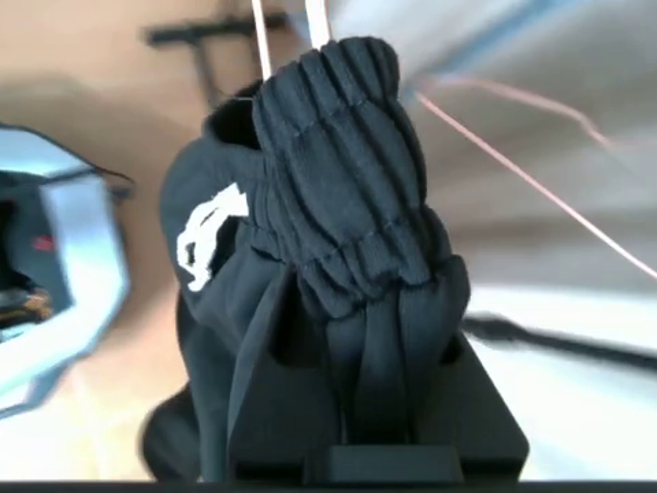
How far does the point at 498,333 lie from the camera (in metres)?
0.490

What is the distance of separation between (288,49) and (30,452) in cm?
128.1

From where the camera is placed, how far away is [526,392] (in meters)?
0.795

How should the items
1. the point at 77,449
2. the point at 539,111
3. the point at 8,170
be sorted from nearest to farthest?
the point at 539,111
the point at 8,170
the point at 77,449

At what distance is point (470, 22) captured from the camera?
69.7 centimetres

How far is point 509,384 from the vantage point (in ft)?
2.755

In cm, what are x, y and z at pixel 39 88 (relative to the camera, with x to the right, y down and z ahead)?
(-71.4, -39.0, 105.3)

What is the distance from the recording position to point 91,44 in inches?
43.38

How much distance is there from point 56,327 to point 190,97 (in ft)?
2.250

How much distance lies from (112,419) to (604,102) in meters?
1.233

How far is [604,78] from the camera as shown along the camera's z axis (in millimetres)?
552

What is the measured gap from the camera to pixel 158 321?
3.801ft

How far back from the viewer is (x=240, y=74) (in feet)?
4.098

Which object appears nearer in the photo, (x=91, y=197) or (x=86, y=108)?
(x=91, y=197)

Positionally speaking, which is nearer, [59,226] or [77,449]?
[59,226]

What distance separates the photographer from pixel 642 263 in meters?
0.542

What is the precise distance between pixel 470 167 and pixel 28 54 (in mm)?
1071

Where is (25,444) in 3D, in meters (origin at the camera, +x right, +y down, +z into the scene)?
(-0.743, 0.485, 1.041)

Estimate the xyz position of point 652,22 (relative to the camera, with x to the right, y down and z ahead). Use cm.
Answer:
(33.7, -23.4, 46.8)

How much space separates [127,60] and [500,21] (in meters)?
0.937

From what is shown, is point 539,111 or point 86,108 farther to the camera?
point 86,108

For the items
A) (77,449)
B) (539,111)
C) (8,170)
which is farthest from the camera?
(77,449)

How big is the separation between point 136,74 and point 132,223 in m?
0.395
